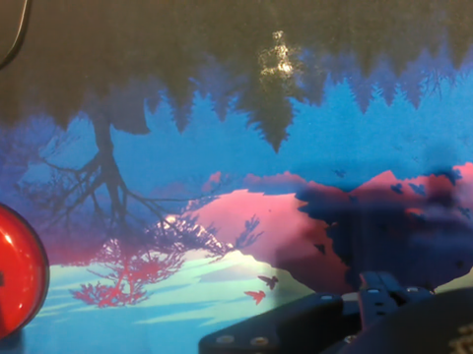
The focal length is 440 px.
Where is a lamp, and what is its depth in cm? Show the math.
Pixel: (9, 272)
Endpoints: (14, 211), (14, 331)
Size in pixels = 331 − 211 = 120 px
True size ≈ 11.3 cm
Depth = focal length × true size / size in pixels = 440 × 11.3 / 120 = 41.4 cm
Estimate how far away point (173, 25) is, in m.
0.40
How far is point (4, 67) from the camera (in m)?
0.40
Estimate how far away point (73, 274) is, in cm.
43.2
